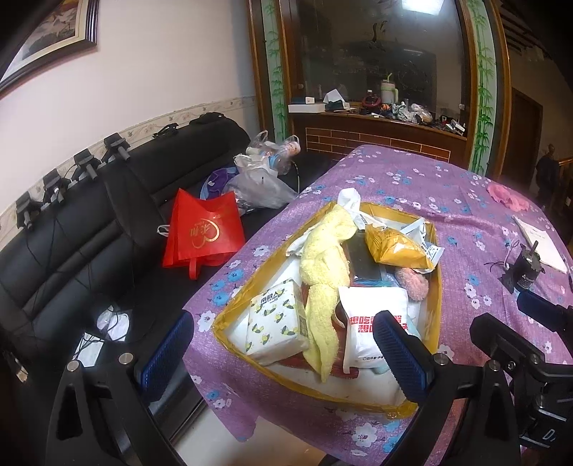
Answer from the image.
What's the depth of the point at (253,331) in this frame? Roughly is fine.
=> 19 cm or so.
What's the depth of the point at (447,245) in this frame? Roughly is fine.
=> 31 cm or so.
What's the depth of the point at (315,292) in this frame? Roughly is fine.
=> 19 cm or so.
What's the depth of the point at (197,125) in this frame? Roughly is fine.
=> 113 cm or so.
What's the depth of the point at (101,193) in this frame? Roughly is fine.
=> 68 cm or so.
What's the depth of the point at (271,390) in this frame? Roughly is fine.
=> 18 cm or so.
